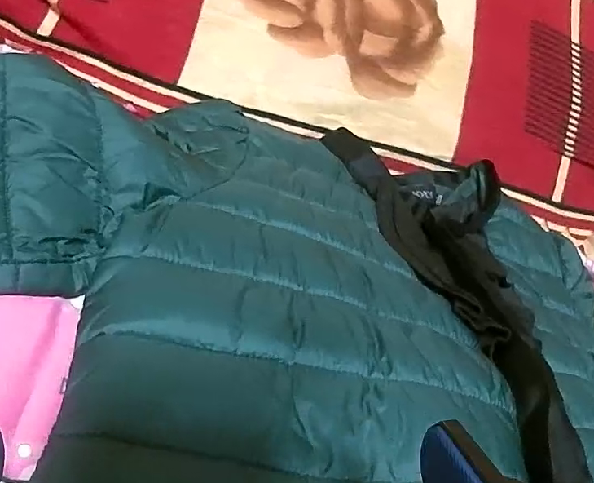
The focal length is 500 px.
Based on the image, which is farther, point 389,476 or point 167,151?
point 167,151

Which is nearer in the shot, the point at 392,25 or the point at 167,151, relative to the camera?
the point at 167,151

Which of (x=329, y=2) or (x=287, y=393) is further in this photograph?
(x=329, y=2)

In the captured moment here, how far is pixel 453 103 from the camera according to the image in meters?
0.480

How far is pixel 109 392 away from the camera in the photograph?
6.24 inches

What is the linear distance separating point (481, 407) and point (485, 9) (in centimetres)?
43.3

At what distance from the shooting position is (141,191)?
25.4 centimetres

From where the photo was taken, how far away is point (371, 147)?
474 mm

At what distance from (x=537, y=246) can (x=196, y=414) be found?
1.312 ft

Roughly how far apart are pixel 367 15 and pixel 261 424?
0.415 metres

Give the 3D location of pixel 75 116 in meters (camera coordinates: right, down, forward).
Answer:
(-0.120, -0.072, 0.253)

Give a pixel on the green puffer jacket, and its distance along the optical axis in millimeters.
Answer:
(283,375), 196 millimeters

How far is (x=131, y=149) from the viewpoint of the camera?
0.861ft

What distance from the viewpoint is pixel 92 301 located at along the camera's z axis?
196mm

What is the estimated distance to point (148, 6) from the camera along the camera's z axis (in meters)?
0.424

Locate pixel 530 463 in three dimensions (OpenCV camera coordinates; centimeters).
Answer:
(11.6, 10.1, 20.5)

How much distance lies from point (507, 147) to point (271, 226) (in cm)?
33.6

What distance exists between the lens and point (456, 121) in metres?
0.483
